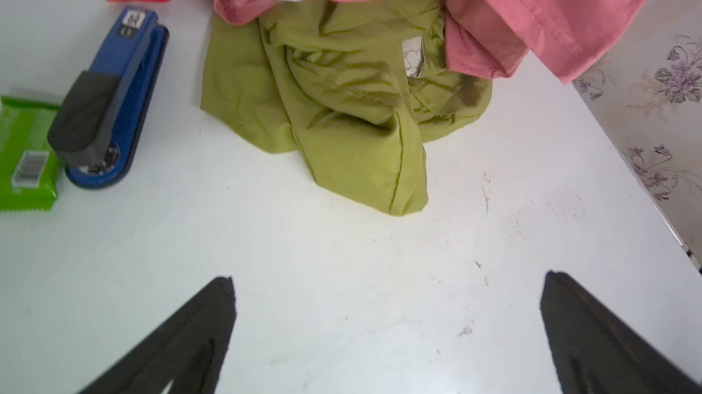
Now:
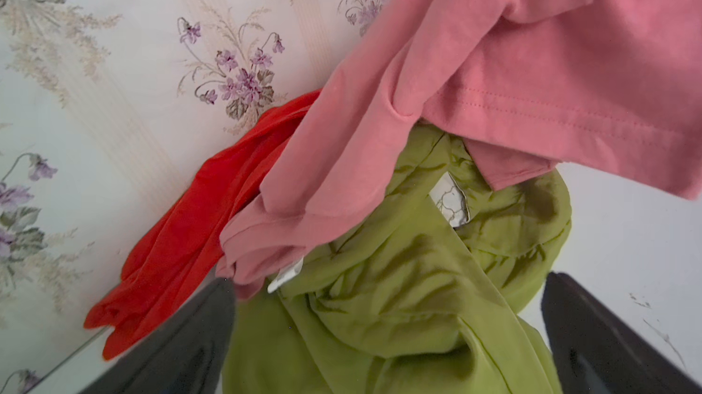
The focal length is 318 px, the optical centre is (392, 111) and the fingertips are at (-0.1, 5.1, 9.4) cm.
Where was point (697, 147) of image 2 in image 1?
[584, 57]
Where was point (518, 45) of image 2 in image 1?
out of view
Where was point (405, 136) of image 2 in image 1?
out of view
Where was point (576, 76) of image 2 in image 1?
out of view
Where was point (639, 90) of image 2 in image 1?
[580, 13]
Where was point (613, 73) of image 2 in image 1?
out of view
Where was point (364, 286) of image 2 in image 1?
[337, 65]
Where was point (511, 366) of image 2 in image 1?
[408, 149]
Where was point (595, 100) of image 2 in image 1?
[556, 8]
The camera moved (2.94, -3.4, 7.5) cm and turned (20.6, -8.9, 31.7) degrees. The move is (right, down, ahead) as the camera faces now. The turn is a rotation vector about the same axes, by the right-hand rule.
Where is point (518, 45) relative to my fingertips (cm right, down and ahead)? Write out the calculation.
Match in image 1: out of view, so can't triangulate
Estimated depth ≈ 12.7 cm
Right of the camera ≈ 5.1 cm
Down from the camera ≈ -2.5 cm
Offset = (right, down, depth) - fingertips = (5.1, -2.5, 12.7) - (-0.1, 5.1, 9.4) = (5.2, -7.6, 3.3) cm
Between the fingers? no
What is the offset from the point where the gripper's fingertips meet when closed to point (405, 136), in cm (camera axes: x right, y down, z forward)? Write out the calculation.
Match in image 1: out of view, so can't triangulate
Estimated depth ≈ 15.3 cm
Right of the camera = (x - centre x) · depth / focal length = (405 - 392) · 15.3 / 318 = 0.6 cm
Down from the camera = (y - centre y) · depth / focal length = (136 - 111) · 15.3 / 318 = 1.2 cm
Offset = (right, down, depth) - fingertips = (0.6, 1.2, 15.3) - (-0.1, 5.1, 9.4) = (0.7, -3.9, 5.9) cm
Between the fingers? no
